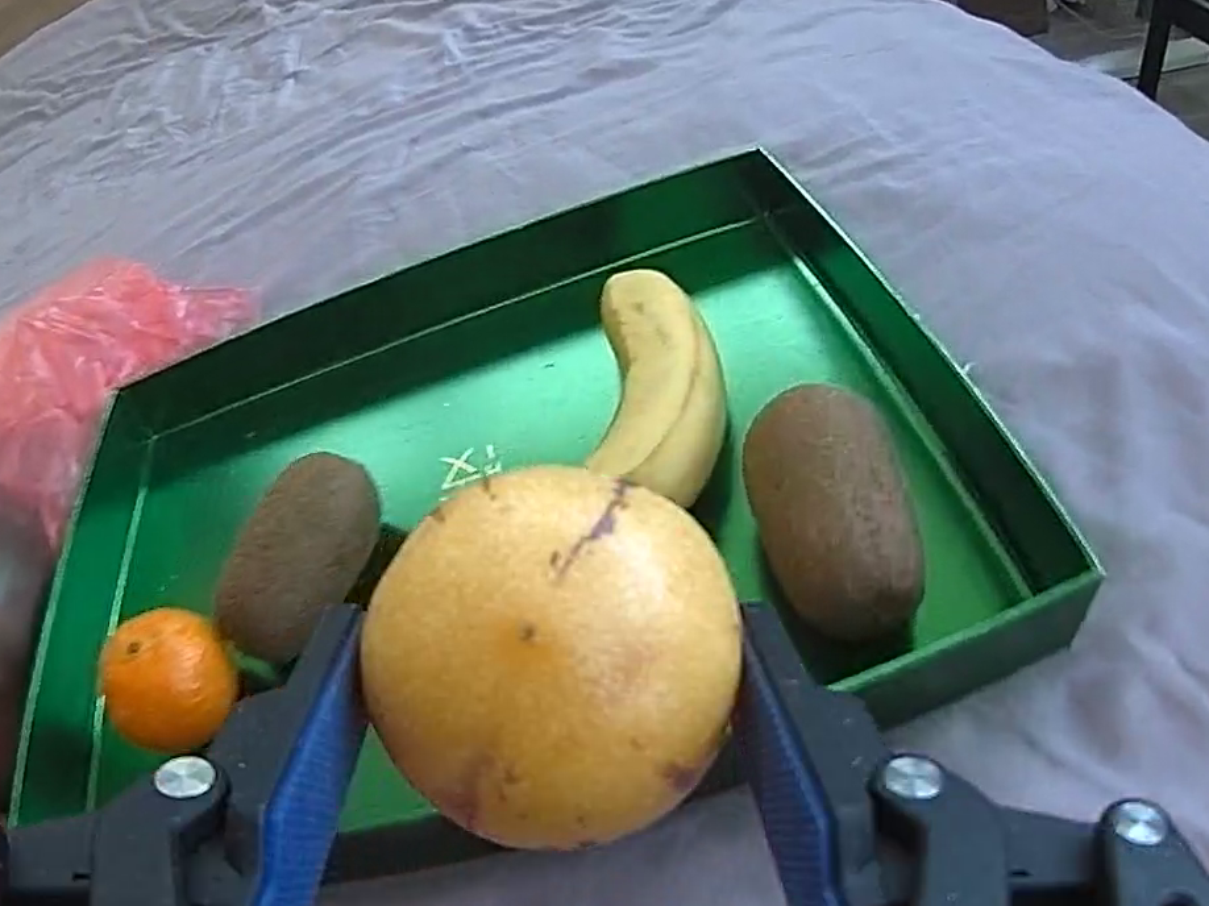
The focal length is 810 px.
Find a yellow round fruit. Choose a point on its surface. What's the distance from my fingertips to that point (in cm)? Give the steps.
Where the fingertips would meet: pixel (552, 633), depth ≈ 12.9 cm
Yellow round fruit: pixel (552, 634), depth ≈ 9.0 cm
Forward = object depth − fingertip depth = 9.0 − 12.9 = -3.9 cm
Right of the fingertips ≈ 0.0 cm
Down from the fingertips ≈ -1.1 cm
Straight-line distance = √(forward² + right² + down²) = √((-3.9)² + 0.0² + (-1.1)²) = 4.1 cm
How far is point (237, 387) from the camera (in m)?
0.335
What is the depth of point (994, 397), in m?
0.221
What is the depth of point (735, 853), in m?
0.157
